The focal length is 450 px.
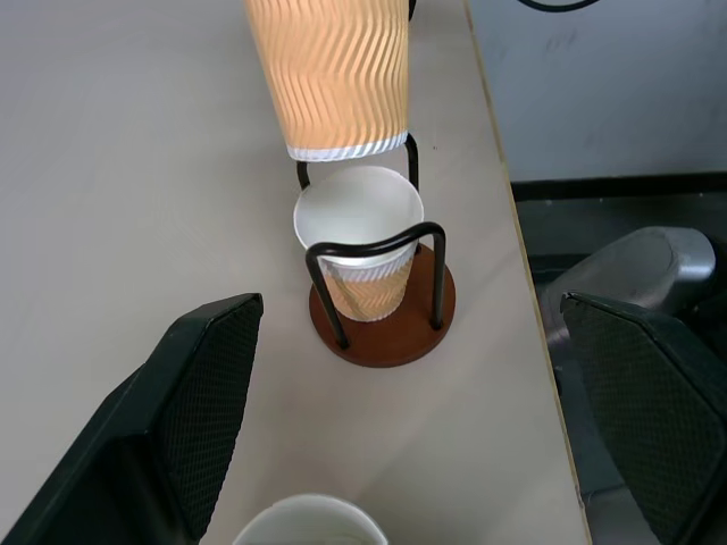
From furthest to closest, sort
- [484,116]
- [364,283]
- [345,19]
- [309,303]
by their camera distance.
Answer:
[484,116] → [309,303] → [364,283] → [345,19]

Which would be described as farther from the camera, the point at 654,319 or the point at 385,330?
the point at 385,330

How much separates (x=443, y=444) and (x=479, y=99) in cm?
31.6

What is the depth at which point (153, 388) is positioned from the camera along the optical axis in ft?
0.209

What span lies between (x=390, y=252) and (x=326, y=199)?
59mm

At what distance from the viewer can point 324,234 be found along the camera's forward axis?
0.796ft

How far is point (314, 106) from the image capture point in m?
0.178

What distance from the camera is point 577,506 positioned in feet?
0.805

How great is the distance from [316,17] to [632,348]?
14.5cm

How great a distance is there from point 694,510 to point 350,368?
242 millimetres

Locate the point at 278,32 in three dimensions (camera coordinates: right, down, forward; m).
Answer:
(-0.031, -0.089, 0.163)

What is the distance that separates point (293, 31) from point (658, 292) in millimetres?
374

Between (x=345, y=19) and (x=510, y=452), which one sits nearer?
(x=345, y=19)

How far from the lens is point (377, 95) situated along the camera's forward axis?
177 mm

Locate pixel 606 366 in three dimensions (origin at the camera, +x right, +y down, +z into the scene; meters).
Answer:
(0.047, 0.018, 0.087)

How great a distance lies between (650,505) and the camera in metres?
0.073

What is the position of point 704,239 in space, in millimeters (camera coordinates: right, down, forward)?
(284, -30, 368)

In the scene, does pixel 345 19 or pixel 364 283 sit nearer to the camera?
pixel 345 19

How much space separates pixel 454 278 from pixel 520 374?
0.080 meters

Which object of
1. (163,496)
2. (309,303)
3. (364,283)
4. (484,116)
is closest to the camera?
(163,496)

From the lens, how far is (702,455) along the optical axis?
62 millimetres

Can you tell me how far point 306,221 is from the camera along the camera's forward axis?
245 millimetres

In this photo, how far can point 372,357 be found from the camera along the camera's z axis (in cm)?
29.3
